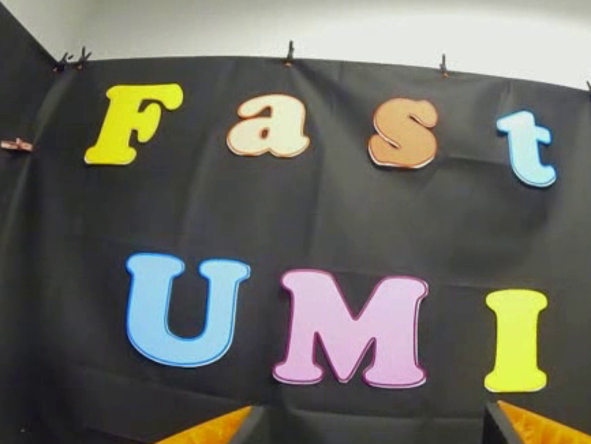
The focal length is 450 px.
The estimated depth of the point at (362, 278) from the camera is 1.06m.
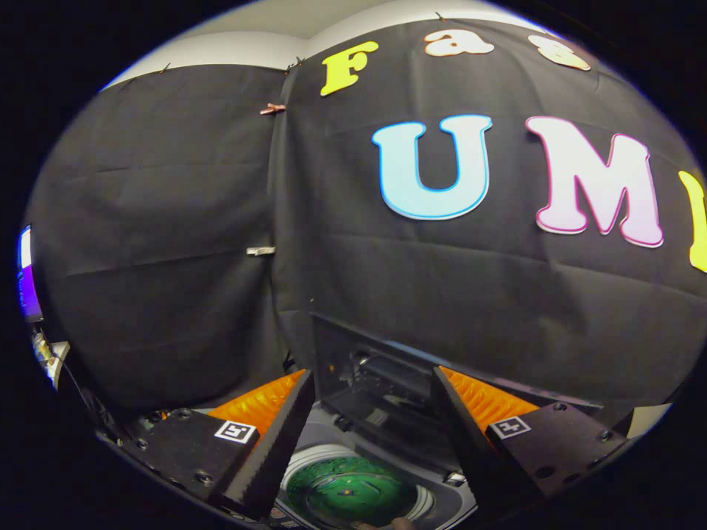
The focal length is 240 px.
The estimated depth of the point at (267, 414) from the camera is 0.09m.
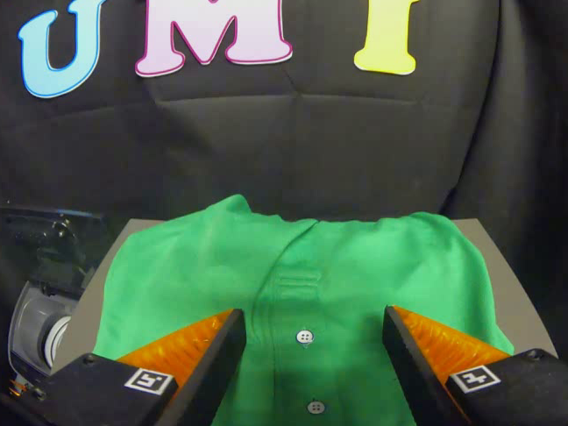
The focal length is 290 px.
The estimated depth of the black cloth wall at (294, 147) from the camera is 0.68m.
